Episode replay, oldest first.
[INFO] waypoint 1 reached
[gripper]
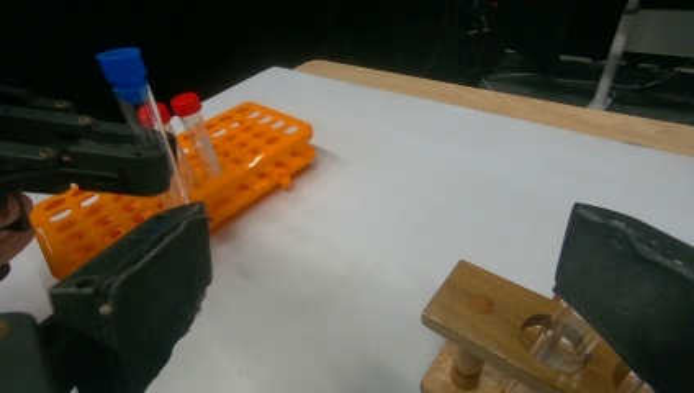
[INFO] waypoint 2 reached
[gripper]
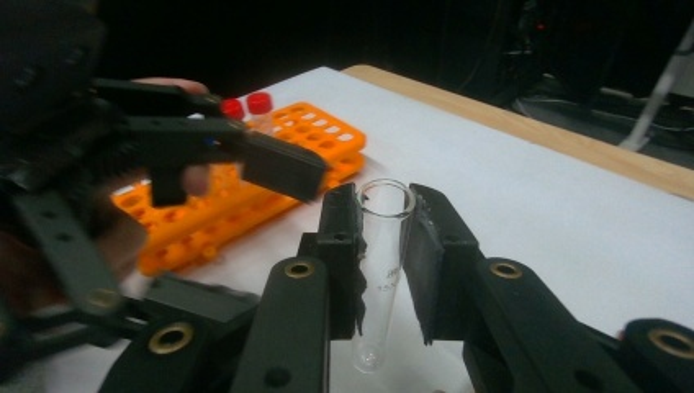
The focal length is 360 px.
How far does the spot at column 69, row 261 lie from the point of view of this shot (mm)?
100 millimetres
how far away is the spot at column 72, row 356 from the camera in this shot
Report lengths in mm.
252 millimetres
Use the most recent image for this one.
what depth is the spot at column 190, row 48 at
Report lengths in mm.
1032 millimetres
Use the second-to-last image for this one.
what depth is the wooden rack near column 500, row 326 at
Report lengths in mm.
137 millimetres
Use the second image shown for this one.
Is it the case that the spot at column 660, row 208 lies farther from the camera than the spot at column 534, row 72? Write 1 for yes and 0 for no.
0
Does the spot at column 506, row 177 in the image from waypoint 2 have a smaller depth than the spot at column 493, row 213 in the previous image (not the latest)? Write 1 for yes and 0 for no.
0
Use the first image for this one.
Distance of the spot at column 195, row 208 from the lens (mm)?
80 millimetres
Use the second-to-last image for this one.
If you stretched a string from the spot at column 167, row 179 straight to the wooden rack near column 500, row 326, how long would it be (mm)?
164 millimetres
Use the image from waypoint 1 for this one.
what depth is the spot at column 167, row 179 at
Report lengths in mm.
176 millimetres
